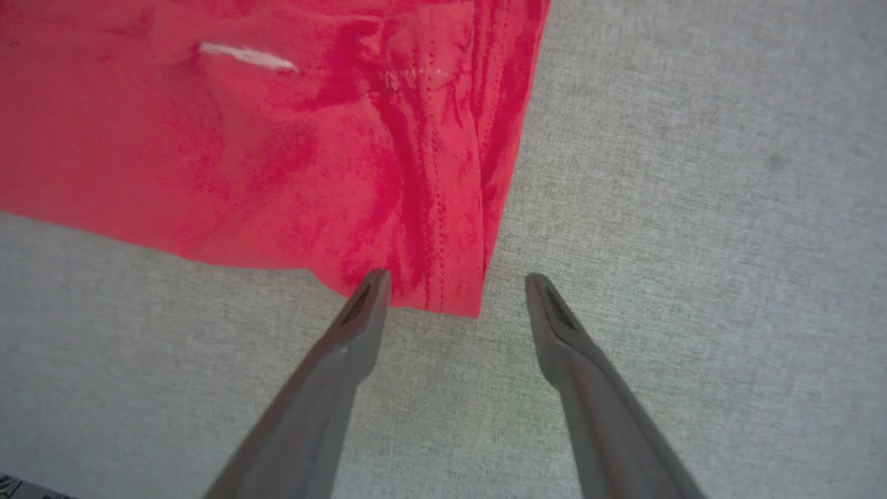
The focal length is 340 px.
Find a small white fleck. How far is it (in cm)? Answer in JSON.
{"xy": [246, 56], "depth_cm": 10.8}
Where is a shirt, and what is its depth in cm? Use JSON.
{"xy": [277, 152], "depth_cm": 11.2}
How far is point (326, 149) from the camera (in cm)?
11.1
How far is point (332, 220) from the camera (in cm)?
11.4
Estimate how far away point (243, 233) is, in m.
0.116
